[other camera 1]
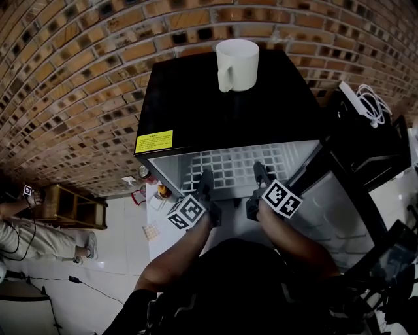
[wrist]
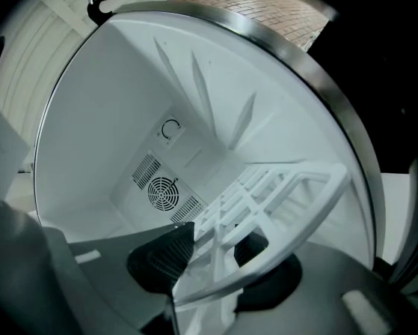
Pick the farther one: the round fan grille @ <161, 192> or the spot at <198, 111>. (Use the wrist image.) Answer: the round fan grille @ <161, 192>
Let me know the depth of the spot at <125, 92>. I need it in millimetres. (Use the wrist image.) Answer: ~138 mm
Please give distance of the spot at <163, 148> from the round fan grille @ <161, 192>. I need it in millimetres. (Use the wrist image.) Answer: ~104 mm
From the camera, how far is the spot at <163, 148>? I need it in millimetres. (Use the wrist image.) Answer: ~254 mm
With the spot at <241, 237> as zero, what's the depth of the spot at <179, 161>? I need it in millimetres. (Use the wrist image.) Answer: ~184 mm
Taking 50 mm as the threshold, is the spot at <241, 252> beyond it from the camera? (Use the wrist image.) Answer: yes
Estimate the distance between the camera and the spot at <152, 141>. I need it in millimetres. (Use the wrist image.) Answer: ~256 mm
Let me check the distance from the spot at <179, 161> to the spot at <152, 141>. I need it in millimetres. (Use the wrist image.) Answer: ~87 mm
